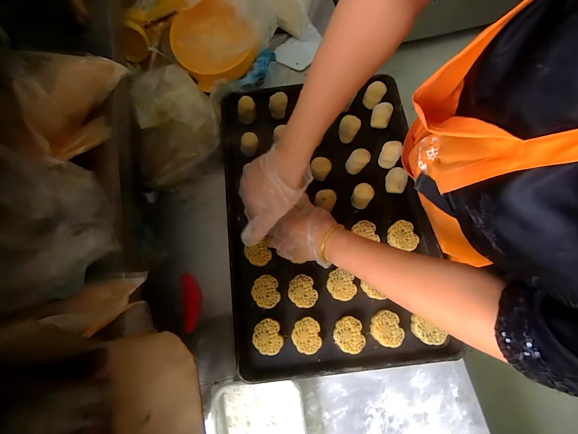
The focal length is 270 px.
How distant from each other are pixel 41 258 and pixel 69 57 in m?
0.34

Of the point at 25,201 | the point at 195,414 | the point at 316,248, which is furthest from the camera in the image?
the point at 316,248

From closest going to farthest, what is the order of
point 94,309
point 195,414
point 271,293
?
point 195,414, point 94,309, point 271,293

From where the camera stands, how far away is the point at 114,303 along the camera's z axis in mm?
339

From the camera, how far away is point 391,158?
555mm

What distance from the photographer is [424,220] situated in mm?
530

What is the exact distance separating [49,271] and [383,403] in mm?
574

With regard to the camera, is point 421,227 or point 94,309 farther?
point 421,227

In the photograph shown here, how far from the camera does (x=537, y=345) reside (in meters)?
0.23

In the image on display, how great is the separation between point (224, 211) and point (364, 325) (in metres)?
0.39

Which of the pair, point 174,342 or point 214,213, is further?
point 214,213

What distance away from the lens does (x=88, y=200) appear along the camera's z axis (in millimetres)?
326

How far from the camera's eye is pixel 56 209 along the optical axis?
29.9 cm

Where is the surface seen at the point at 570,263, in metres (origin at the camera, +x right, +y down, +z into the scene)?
(0.199, 0.033, 0.190)

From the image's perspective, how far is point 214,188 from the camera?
0.65 m

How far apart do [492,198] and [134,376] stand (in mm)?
355

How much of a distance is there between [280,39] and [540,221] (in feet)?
2.46

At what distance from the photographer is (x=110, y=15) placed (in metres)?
0.59

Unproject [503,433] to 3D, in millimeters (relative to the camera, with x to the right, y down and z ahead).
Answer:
(944, 955, 1187)

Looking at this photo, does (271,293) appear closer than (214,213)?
Yes

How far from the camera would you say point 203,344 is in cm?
53.8

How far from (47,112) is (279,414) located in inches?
23.43

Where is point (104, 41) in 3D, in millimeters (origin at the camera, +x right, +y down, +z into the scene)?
(-419, -397, 611)
